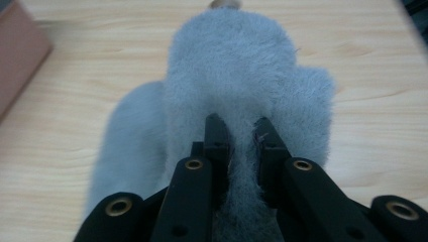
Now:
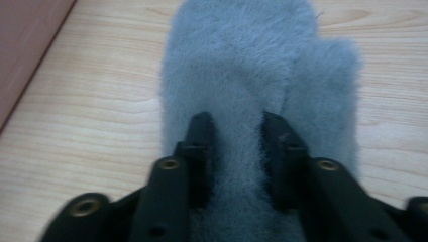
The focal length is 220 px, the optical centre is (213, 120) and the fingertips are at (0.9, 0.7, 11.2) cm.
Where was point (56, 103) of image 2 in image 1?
[8, 154]
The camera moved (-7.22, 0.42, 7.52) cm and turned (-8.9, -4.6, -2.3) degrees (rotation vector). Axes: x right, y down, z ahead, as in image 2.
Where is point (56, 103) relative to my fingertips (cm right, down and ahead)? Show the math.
Match in image 1: (8, 154)
Lens distortion: small
With the camera's turn undone = (8, 154) rotated by (8.9, 4.6, 2.3) degrees = (40, 111)
Parallax in x = 40 − 56 = -16 px
Pixels from centre = 40 − 213 = -173 px
Depth = (focal length × move right − pixels from centre × move ahead) ÷ parallax = (220 × (-7.22) − (-173) × 7.52) ÷ (-16) = (-1588.4 − (-1300.96)) ÷ (-16) = -287.44 ÷ (-16) = 18.0 cm
Right of the camera ≈ -13.0 cm
Down from the camera ≈ -1.4 cm
Offset = (right, down, depth) − fingertips = (-13.0, -1.4, 18.0) − (0.9, 0.7, 11.2) = (-13.9, -2.1, 6.8) cm
Would closing now pinch that exact spot? no
